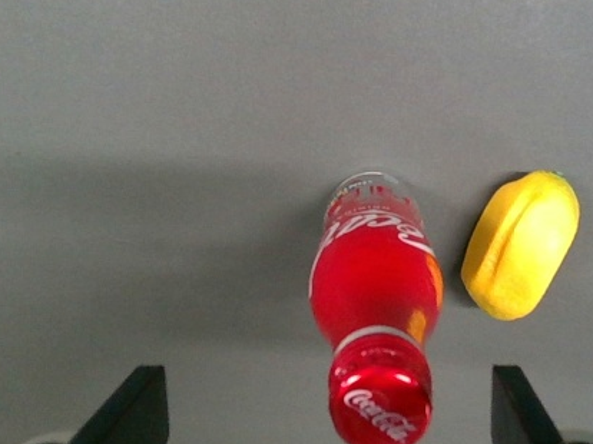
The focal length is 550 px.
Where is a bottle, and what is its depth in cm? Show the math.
Pixel: (374, 280)
Edges: (314, 312), (439, 312)
Apparent size = 439 - 314 = 125 px
True size ≈ 4.2 cm
Depth = focal length × true size / apparent size = 550 × 4.2 / 125 = 18.5 cm
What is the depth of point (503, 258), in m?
0.274
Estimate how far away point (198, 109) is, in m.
0.300
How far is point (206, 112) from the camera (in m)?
0.301
